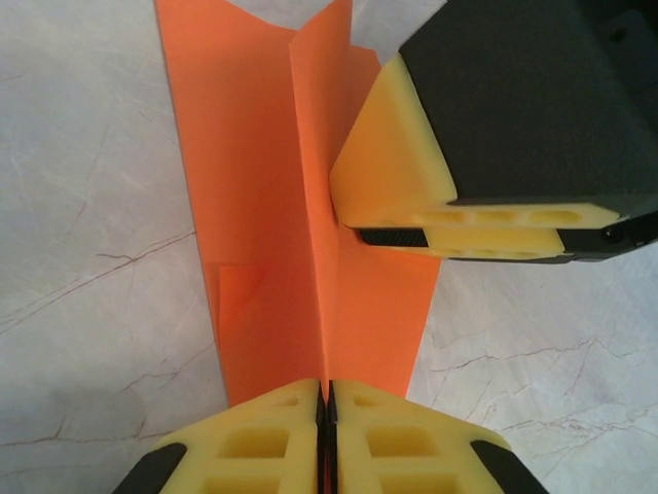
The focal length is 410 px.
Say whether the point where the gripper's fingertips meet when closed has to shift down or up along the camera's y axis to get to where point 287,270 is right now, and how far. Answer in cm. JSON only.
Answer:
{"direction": "up", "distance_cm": 2.9}

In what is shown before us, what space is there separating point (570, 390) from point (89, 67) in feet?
0.67

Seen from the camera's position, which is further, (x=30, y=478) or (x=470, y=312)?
(x=470, y=312)

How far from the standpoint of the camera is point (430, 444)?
0.07 meters

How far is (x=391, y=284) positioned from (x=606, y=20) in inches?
3.41

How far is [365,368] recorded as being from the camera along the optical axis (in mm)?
116

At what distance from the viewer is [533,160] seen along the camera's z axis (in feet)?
0.23

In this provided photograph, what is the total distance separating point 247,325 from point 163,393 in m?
0.03

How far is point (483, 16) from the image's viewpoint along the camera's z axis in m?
0.08

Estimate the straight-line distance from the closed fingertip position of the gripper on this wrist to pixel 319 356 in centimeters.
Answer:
1.3

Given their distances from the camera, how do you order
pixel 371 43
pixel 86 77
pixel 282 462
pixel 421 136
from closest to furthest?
pixel 282 462 → pixel 421 136 → pixel 86 77 → pixel 371 43

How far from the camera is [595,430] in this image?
0.525 ft

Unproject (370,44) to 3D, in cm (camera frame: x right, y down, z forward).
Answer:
(2.2, -9.3, 18.4)

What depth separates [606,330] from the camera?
19.2 centimetres

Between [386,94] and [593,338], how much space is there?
0.17 meters

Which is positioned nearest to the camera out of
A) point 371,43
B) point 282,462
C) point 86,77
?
point 282,462

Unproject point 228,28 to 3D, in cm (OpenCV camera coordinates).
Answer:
(-3.3, -7.8, 14.1)

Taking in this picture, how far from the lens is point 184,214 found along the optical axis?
108 millimetres

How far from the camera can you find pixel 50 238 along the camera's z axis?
0.296 ft

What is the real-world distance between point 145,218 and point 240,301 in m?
0.03

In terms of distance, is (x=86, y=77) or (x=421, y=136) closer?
(x=421, y=136)

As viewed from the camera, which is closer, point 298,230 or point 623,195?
point 623,195

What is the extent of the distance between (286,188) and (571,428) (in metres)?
0.14

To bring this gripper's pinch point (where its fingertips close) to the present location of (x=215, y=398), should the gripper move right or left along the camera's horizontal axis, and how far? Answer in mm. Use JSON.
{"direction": "left", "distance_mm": 26}

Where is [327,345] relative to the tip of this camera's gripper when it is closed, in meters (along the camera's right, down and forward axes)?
(0.000, -0.009, 0.015)

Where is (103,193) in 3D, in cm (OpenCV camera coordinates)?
(-5.5, -1.4, 10.0)

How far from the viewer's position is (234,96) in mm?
131
